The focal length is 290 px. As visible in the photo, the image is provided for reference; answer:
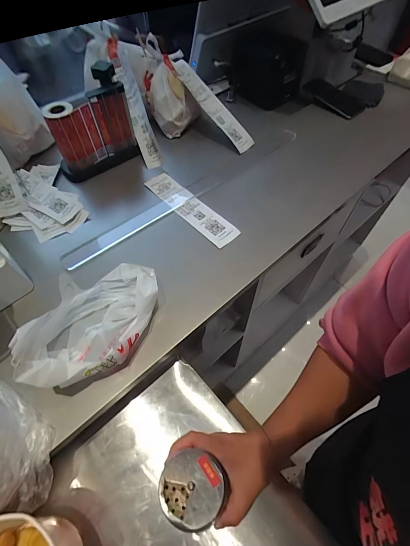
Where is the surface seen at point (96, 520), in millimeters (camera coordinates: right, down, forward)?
(-137, 313, 362)

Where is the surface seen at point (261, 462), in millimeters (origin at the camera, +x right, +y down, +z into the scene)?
(67, 224, 339)

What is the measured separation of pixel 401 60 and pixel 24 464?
119.6 cm

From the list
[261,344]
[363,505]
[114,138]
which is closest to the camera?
[363,505]

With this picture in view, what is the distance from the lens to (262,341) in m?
1.302

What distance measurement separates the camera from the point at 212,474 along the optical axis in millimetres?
298

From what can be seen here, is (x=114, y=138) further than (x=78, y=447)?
Yes

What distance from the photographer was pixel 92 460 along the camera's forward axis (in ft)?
1.289

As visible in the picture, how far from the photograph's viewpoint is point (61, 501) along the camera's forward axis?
0.368m

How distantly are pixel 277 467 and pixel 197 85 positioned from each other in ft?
2.356

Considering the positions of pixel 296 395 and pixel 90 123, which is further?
pixel 90 123

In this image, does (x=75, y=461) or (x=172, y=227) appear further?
(x=172, y=227)

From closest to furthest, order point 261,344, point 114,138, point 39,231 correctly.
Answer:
point 39,231 < point 114,138 < point 261,344

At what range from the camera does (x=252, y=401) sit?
1125mm

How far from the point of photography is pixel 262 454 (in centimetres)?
34.3

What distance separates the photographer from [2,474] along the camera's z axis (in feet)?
1.014

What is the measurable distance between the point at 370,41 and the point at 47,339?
1085 millimetres

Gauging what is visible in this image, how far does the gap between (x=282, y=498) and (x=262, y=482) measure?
8.4 cm

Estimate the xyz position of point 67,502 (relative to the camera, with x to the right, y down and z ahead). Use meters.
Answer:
(-0.176, 0.295, 0.368)

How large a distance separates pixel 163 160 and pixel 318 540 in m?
0.677

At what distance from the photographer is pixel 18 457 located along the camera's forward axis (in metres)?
0.325

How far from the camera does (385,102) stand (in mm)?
777

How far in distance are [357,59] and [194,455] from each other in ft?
3.430
